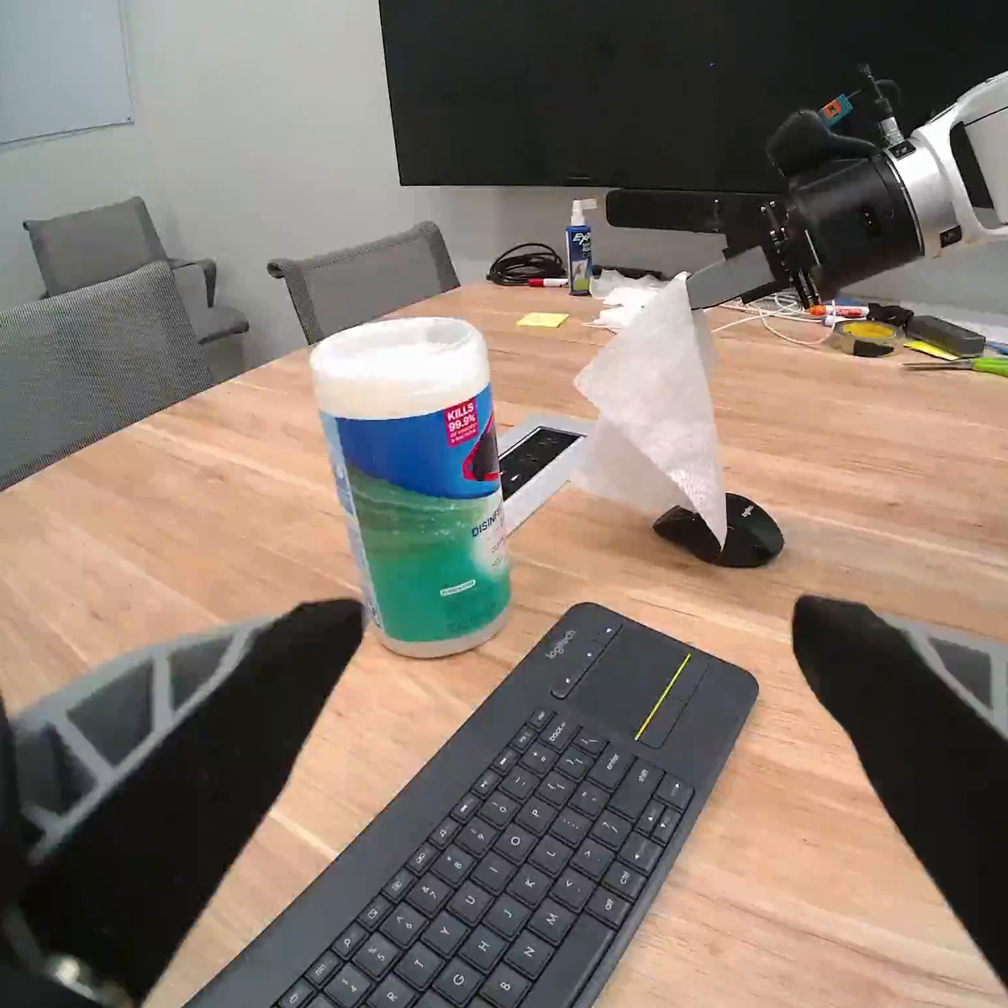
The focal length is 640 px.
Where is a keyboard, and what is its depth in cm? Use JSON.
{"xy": [438, 966], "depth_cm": 24.6}
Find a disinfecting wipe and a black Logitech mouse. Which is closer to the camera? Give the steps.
Disinfecting wipe: at (403, 390), depth ≈ 34.7 cm
Black Logitech mouse: at (754, 535), depth ≈ 50.6 cm
Comparison: 34.7 < 50.6
Answer: disinfecting wipe
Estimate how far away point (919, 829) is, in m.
0.07
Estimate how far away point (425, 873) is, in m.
0.28
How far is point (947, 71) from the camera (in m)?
0.93
